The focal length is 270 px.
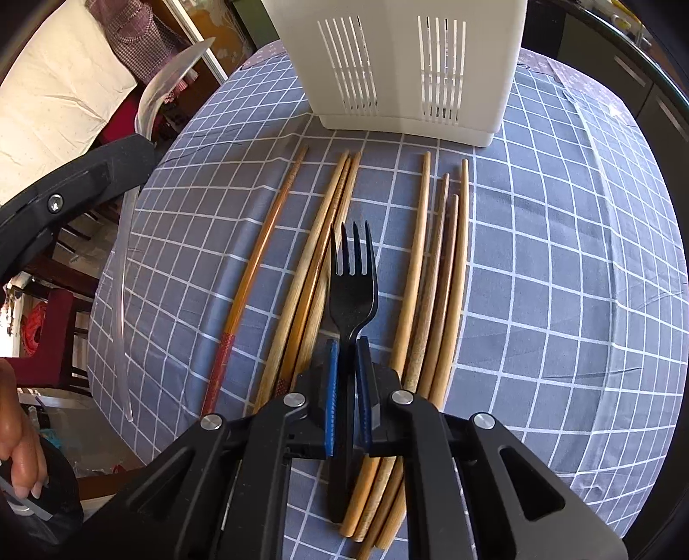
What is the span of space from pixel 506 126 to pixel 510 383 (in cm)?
18.7

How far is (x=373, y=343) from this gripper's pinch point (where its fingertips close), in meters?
0.02

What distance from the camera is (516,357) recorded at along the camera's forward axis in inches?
4.46

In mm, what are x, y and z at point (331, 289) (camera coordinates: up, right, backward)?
(-3, -6, -137)

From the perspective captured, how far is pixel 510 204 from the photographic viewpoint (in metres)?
0.14

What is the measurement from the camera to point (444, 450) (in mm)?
55

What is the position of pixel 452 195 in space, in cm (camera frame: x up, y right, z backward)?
(5.2, 6.5, -14.0)

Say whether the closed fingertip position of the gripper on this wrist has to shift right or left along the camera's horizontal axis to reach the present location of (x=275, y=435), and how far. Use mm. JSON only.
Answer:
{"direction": "left", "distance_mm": 20}

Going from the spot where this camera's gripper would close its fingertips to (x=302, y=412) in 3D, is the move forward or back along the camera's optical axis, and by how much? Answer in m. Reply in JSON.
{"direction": "back", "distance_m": 0.053}

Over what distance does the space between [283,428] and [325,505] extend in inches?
3.68

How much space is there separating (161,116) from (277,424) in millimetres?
1565

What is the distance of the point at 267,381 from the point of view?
0.441 ft

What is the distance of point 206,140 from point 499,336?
1.011ft

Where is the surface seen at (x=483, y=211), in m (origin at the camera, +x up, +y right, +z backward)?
(0.043, 0.084, -0.139)

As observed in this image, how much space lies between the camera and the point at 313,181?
17.1 centimetres

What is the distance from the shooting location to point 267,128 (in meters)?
0.20

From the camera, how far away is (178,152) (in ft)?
0.77

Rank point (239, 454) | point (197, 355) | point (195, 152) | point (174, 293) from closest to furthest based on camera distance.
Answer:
point (239, 454) → point (197, 355) → point (174, 293) → point (195, 152)

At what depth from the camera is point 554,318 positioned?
0.11 metres

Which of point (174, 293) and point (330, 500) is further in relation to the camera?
point (174, 293)

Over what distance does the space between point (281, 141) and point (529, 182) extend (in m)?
0.19

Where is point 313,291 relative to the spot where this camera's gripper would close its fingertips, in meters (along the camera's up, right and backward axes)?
(0.033, -0.017, -0.016)

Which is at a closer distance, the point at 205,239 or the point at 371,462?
the point at 371,462

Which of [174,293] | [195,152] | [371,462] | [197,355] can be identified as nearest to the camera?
[371,462]

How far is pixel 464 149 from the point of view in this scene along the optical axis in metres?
0.15

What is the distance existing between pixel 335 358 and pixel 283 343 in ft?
0.14

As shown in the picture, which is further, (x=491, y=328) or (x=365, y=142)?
(x=365, y=142)
